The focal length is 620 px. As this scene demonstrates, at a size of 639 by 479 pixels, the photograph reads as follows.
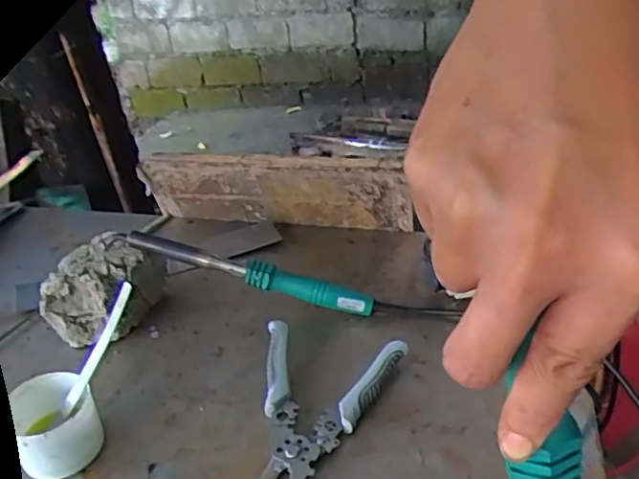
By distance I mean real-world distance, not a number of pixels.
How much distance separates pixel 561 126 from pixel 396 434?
0.370 metres

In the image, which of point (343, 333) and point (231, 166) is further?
point (231, 166)

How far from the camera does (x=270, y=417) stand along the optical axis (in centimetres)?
49.9

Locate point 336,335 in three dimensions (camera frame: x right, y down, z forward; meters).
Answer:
(0.016, 0.093, 0.595)

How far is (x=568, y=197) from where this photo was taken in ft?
0.528

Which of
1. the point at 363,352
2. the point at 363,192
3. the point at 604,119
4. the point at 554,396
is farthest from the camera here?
the point at 363,192

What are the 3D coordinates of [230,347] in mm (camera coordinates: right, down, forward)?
(-85, 102, 586)

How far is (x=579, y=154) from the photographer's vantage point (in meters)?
0.163

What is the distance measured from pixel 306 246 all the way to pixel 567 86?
0.565 meters

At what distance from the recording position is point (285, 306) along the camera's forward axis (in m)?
0.623

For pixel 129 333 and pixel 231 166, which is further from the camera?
pixel 231 166

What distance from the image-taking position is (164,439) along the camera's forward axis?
0.497m

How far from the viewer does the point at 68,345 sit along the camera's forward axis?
59.7cm

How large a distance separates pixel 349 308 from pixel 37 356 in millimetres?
304

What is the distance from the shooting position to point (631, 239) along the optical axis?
6.21 inches

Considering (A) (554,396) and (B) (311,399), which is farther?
(B) (311,399)

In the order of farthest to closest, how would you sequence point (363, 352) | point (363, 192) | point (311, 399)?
point (363, 192)
point (363, 352)
point (311, 399)

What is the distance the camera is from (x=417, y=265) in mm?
672

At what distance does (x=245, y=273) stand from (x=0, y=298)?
29.3cm

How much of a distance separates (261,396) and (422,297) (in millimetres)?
202

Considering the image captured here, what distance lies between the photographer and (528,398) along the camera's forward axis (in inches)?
8.14

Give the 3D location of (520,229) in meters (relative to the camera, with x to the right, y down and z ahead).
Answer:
(0.053, -0.003, 0.164)

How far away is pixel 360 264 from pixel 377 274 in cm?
2.7
